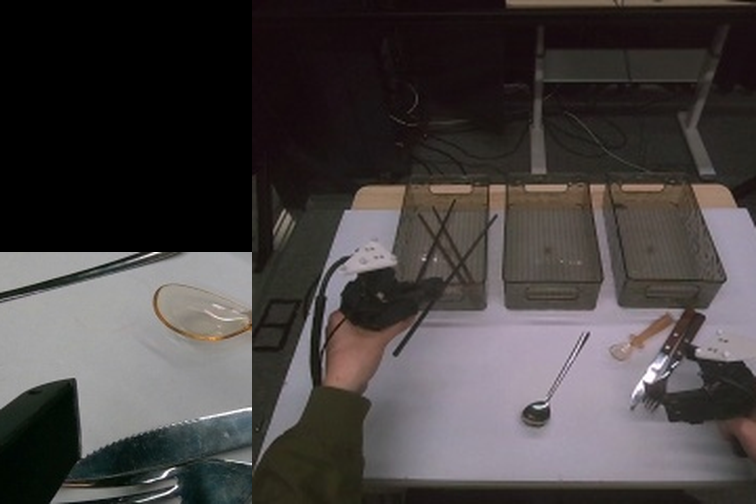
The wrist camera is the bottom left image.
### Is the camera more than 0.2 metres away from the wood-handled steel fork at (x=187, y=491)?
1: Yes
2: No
2

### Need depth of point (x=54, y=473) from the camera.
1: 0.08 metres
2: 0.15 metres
1

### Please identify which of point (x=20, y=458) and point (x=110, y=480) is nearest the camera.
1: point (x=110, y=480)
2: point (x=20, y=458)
2

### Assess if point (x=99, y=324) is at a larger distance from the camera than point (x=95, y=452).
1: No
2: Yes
2

